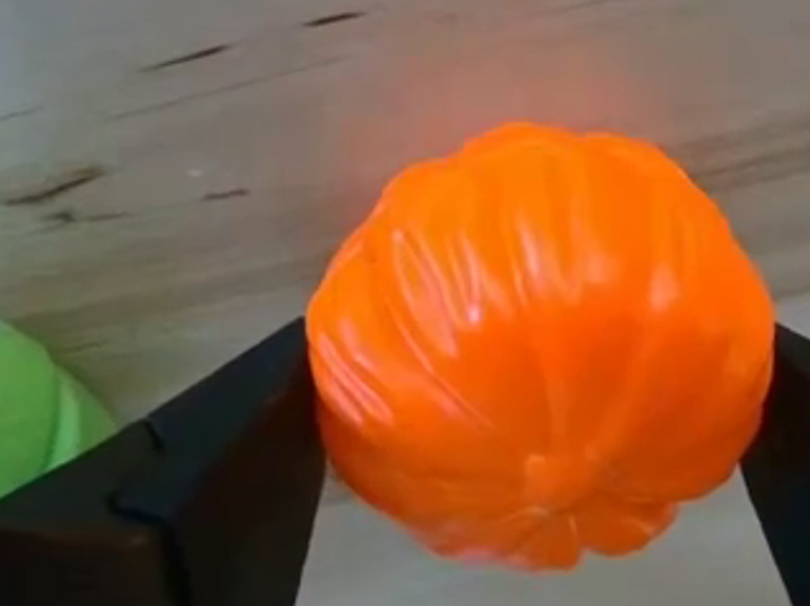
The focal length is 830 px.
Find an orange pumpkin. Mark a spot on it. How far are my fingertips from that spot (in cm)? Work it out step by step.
Where the fingertips would meet: at (546, 360), depth ≈ 11.0 cm
Orange pumpkin: at (541, 322), depth ≈ 7.7 cm
Ahead = object depth - fingertip depth = 7.7 - 11.0 = -3.3 cm
Right of the fingertips ≈ -0.3 cm
Down from the fingertips ≈ -0.9 cm
Distance = sqrt(ahead^2 + right^2 + down^2) = sqrt((-3.3)^2 + (-0.3)^2 + (-0.9)^2) = 3.4 cm
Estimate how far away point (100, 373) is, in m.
0.119
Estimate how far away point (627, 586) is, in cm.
15.7
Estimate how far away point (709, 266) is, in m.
0.082
